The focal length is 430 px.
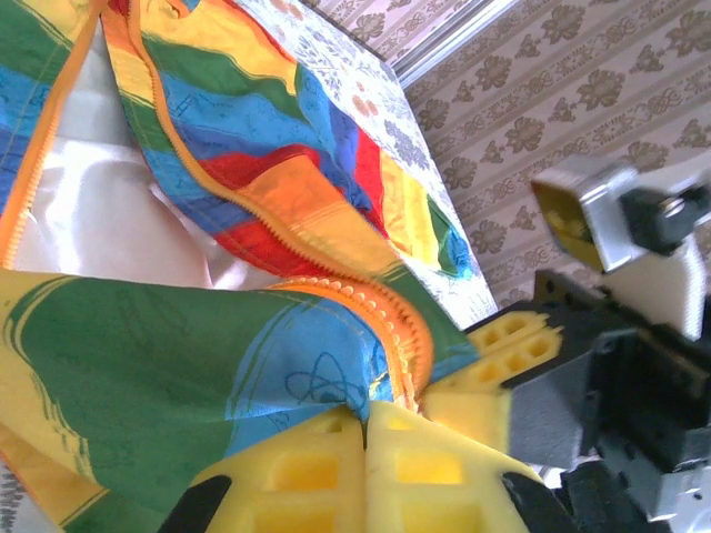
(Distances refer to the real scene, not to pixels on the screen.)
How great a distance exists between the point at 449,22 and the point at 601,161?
2.622ft

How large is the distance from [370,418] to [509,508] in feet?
0.104

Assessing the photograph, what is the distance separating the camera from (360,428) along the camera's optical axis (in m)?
0.079

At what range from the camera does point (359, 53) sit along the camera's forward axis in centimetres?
75.6

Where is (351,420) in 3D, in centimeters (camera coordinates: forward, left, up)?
(8.2, 0.1, -2.9)

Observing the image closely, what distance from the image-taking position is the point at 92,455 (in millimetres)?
141

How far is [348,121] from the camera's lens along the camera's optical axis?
0.574 metres

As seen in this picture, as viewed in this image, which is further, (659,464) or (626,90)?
(626,90)

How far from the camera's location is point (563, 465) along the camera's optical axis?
0.590ft

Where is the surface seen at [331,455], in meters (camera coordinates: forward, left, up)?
(0.071, 0.005, -0.031)

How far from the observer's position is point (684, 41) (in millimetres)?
638

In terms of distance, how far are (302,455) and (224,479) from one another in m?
0.013

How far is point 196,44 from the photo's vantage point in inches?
14.90

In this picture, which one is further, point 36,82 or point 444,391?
point 36,82

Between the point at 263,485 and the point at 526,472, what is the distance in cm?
3.9

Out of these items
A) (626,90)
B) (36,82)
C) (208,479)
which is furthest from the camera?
(626,90)

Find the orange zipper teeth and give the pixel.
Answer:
[378, 317]

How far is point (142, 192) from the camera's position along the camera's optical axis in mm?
278
